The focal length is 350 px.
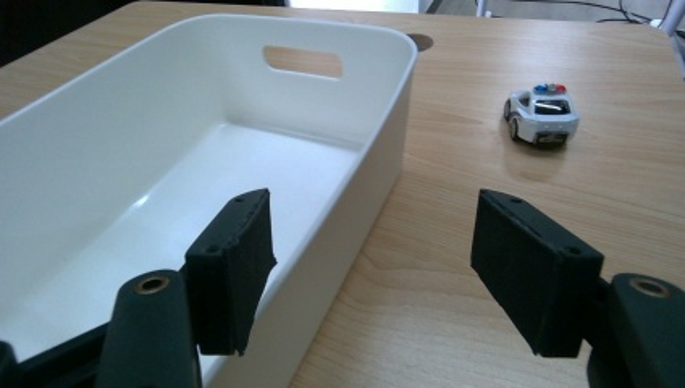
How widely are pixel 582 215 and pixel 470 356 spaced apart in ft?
0.398

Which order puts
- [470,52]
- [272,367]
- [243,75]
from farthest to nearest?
[470,52] → [243,75] → [272,367]

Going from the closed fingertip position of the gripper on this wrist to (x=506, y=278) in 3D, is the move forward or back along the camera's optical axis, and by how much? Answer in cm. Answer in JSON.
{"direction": "back", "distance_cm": 3.2}

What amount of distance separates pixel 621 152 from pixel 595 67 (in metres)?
0.125

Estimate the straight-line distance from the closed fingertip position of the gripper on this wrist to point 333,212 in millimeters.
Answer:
31

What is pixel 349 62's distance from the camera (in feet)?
0.818

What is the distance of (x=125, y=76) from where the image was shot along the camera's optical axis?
0.246 metres

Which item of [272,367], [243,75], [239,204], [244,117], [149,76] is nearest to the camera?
[239,204]

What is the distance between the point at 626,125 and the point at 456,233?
0.578 feet

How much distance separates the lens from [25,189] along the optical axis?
0.694 ft

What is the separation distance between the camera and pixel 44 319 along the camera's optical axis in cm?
21.2

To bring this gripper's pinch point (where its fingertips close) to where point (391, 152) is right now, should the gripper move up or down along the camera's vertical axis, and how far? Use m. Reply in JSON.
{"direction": "up", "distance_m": 0.034}

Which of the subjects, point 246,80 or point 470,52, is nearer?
point 246,80

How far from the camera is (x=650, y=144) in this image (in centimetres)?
25.7

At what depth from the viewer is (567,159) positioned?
0.256 m

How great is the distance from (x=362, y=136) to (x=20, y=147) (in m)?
0.222

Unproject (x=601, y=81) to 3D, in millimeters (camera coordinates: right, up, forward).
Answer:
(236, 102, 315)

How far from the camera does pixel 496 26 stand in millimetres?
410

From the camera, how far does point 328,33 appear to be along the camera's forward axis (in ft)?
0.794

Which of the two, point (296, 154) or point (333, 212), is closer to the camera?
point (333, 212)

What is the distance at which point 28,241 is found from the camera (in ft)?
0.717

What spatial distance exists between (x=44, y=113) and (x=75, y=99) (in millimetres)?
19

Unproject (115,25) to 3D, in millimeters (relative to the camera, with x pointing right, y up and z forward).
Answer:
(-369, 278, 569)

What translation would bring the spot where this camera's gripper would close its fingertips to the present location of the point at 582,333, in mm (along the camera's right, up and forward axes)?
(38, -19, -45)

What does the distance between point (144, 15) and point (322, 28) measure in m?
0.504

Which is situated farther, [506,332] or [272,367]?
[506,332]

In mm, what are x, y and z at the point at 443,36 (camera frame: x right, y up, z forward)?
(120, 186, 409)
